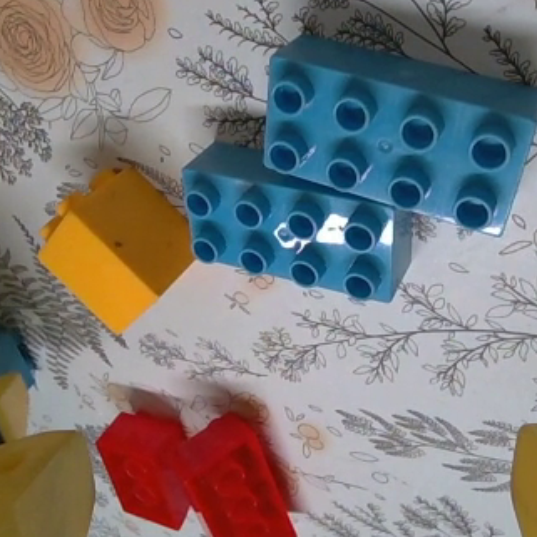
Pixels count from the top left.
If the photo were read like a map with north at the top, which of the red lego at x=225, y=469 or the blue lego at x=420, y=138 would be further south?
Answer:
the red lego
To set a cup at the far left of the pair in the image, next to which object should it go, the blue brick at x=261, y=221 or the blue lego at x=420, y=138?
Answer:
the blue brick
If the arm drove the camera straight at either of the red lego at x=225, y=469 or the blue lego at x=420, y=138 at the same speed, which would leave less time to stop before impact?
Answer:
the blue lego
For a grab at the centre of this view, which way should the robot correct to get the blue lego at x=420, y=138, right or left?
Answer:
right
